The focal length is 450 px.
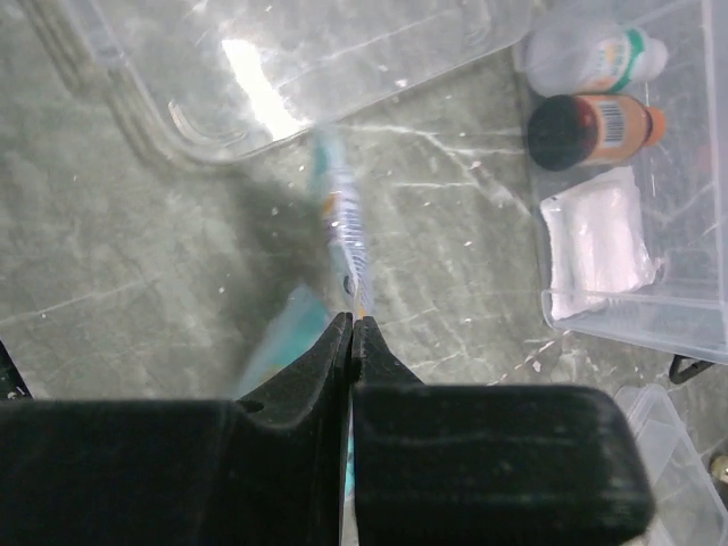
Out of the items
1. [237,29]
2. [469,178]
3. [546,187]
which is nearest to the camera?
[237,29]

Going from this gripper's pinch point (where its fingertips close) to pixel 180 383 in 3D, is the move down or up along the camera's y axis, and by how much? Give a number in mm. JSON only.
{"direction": "down", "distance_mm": 34}

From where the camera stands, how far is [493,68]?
277mm

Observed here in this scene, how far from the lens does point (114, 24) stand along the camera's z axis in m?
0.18

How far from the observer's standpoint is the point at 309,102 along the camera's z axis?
22.0cm

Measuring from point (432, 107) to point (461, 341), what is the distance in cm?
13.9

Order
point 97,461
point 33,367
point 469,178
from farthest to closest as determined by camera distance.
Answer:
1. point 469,178
2. point 33,367
3. point 97,461

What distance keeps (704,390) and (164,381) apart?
18.73 inches

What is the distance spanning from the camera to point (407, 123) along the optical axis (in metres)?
0.25

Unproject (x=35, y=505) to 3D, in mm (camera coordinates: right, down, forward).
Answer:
(-22, 15, 29)

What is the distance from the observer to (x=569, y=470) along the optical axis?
30mm

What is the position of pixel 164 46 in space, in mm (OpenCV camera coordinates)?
(-88, -95, 187)

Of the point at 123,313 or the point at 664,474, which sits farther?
the point at 664,474

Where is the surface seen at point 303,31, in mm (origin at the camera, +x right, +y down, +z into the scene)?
(-34, -116, 216)

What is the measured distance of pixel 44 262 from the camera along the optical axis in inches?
6.73

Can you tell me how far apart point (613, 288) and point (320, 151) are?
22.6cm

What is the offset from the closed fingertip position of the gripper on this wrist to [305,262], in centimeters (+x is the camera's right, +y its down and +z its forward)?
(-3.0, -2.1, 7.3)

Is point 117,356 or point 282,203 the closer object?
point 117,356

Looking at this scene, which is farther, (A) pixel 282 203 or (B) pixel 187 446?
(A) pixel 282 203

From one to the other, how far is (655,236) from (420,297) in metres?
0.19

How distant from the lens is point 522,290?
0.30 m

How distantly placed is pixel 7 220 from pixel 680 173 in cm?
39.5

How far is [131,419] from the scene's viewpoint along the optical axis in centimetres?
3.3

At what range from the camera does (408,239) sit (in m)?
0.25

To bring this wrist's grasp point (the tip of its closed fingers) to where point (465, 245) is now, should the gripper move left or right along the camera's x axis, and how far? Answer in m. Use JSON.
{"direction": "right", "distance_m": 0.060}

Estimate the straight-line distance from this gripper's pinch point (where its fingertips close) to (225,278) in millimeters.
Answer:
85

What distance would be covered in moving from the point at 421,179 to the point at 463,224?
0.04 meters
